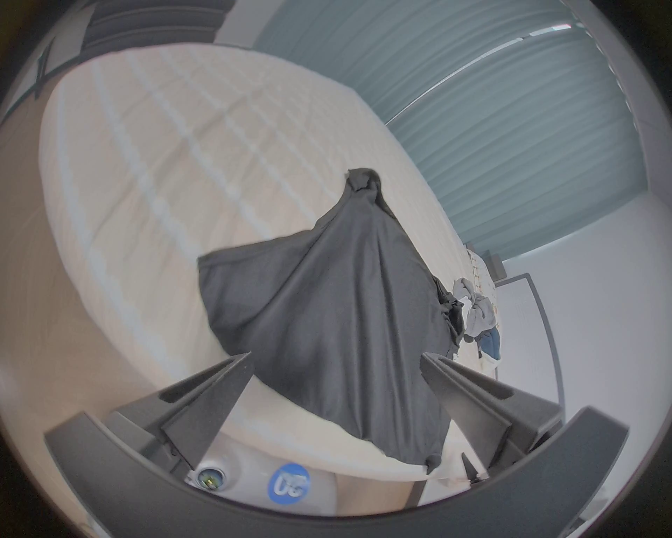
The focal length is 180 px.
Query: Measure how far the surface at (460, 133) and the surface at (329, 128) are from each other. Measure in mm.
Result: approx. 1325 mm
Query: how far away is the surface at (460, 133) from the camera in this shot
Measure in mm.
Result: approx. 1004 mm
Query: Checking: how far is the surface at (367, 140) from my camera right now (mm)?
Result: approx. 549 mm
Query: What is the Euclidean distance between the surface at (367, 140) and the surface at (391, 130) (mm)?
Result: approx. 1004 mm
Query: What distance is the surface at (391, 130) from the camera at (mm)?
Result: approx. 1213 mm
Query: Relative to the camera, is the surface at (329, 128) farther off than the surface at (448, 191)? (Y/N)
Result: N
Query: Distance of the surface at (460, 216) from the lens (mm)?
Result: approx. 1426 mm
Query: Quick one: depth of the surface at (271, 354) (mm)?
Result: approx. 146 mm
